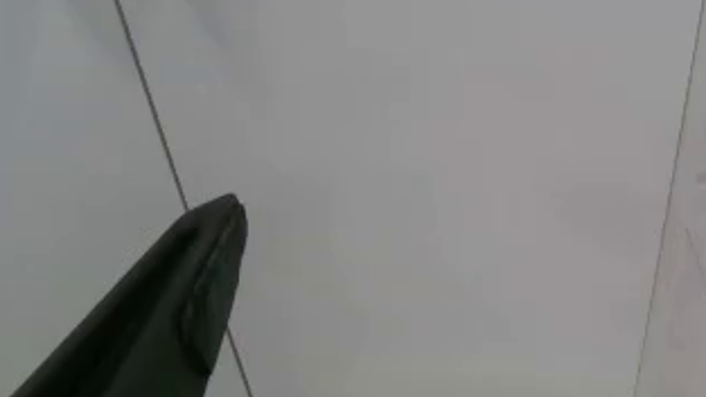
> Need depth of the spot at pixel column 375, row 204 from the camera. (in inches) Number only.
23.2
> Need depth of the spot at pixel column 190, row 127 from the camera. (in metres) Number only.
0.570
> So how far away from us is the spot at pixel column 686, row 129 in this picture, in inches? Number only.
19.7
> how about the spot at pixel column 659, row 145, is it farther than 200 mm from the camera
yes
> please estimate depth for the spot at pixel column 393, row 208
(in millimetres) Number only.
589
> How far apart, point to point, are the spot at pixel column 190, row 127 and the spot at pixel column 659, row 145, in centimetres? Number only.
34.4
